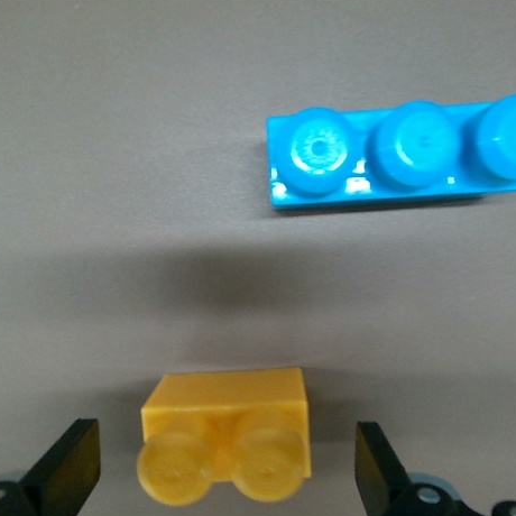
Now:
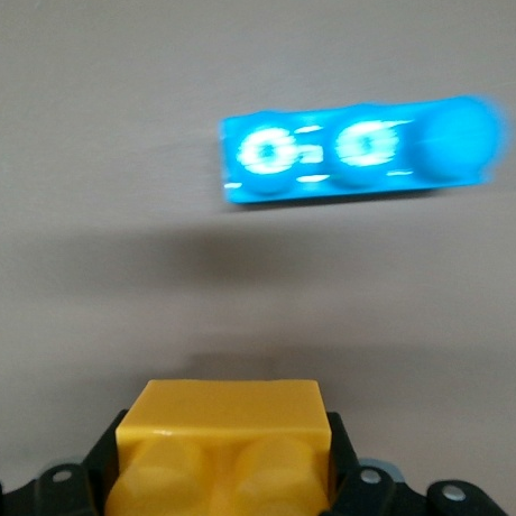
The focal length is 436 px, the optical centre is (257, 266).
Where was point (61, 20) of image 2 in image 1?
[97, 20]
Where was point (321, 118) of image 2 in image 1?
[371, 117]
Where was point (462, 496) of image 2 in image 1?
on the gripper
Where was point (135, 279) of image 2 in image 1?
[164, 288]
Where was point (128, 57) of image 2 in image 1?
[165, 58]
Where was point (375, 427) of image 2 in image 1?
[416, 451]
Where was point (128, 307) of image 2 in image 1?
[156, 317]
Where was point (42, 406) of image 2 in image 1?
[61, 421]
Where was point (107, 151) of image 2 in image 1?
[140, 154]
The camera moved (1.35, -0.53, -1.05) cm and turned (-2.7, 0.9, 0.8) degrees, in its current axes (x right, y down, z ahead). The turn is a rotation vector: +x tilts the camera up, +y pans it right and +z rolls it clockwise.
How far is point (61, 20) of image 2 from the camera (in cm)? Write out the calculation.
In image 1: (97, 20)
Lens distortion: small
Corrected for the turn = (97, 20) rotated by (2.7, -0.9, -0.8) degrees = (81, -7)
Shift in y = -7 - 20 = -27 px
Pixels from centre = -7 - 266 = -273 px
Depth = (focal length · move down - pixels from centre · move ahead) / shift = (436 · (-0.53) - (-273) · (-1.05)) / (-27) = (-231.08 - 286.65) / (-27) = -517.73 / (-27) = 19.2 cm
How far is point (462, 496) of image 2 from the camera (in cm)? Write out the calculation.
In image 1: it moves with the camera, so can't triangulate
Depth by eye ≈ 10.0 cm
